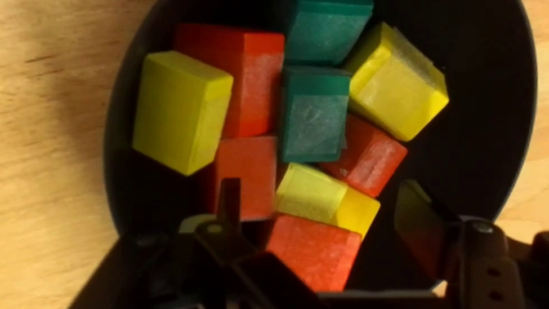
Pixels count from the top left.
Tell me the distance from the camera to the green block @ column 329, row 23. Depth: 16.9 centimetres.
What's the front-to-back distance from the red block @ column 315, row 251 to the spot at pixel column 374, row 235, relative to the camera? That's about 3.7 centimetres.
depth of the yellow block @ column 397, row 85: Estimated at 18.0 centimetres.
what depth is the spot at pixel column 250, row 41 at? Close to 15.3 centimetres.
